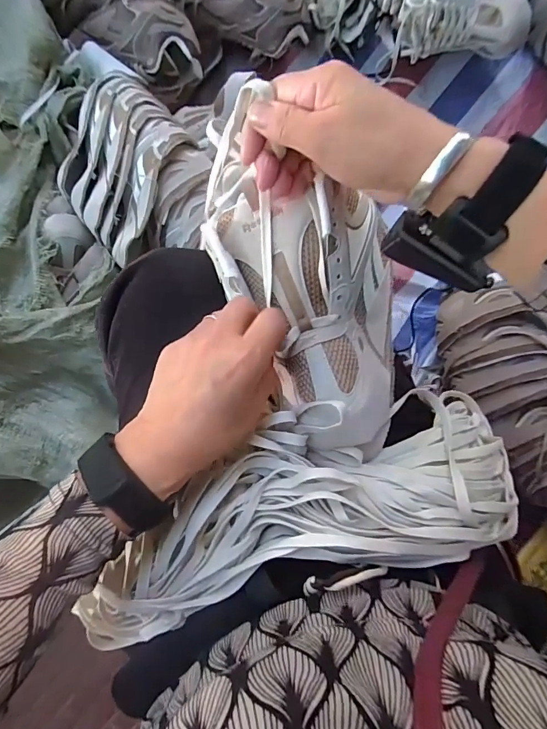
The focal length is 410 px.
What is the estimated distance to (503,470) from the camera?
0.363 meters

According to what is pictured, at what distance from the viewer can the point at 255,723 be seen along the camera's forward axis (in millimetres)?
161

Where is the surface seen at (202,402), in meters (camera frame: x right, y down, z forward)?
(-0.045, 0.023, 0.252)

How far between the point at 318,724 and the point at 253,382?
0.168 meters

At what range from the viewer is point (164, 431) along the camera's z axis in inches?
9.89

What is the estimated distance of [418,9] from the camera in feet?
2.233

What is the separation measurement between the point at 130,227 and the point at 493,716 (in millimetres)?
617

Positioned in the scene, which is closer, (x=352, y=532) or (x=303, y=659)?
(x=303, y=659)

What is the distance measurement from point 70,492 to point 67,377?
0.431 m

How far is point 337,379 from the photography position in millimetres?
305

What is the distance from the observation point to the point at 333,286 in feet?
1.019

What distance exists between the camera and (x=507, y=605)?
1.055ft

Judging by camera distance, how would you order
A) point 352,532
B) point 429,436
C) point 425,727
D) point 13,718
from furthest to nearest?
point 13,718
point 429,436
point 352,532
point 425,727

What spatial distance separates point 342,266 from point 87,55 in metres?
0.683

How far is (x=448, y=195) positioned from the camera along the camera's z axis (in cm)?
22.7

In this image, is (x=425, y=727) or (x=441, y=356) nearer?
(x=425, y=727)

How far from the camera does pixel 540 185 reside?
213 millimetres

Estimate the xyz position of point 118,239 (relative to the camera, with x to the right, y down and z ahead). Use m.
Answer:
(-0.234, -0.188, 0.596)

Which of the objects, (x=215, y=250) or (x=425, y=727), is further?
(x=215, y=250)

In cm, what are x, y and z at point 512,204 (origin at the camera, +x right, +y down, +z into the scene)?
(12.3, -8.3, 21.5)

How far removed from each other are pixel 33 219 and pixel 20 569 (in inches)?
22.05

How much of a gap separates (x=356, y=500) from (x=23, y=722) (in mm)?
430

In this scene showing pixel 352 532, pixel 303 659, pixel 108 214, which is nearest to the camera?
pixel 303 659
